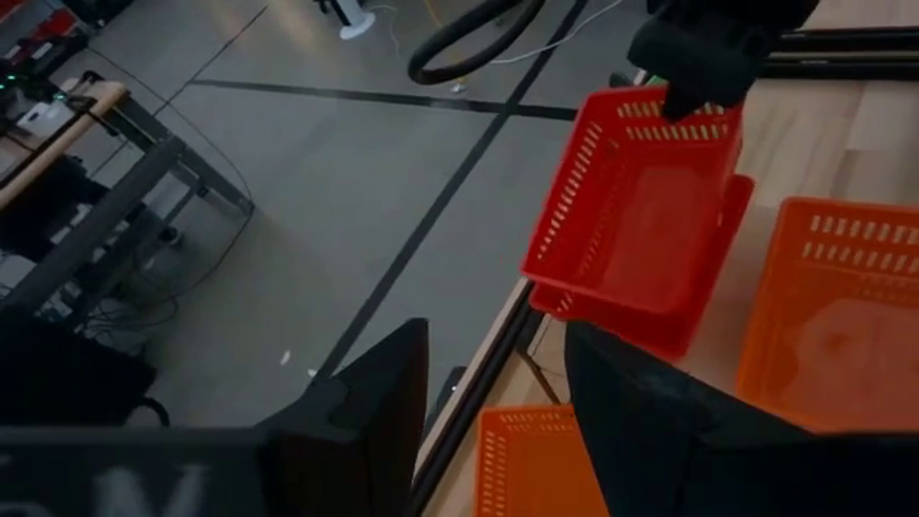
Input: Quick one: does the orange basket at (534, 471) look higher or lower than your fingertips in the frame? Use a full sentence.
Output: The orange basket at (534, 471) is lower in the frame.
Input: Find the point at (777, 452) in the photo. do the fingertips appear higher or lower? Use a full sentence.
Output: In the photo, the fingertips appear higher than the point at (777, 452).
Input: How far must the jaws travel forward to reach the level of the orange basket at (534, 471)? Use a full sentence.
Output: The approach depth from the fingertips to the orange basket at (534, 471) is about 273 mm.
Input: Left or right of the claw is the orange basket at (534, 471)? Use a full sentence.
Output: To bring the tool in line with the orange basket at (534, 471), nudge it right.
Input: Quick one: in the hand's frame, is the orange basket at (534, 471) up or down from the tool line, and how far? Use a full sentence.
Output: The up/down move of the end effector in its own frame that lines it up with the orange basket at (534, 471) is 304 mm down.
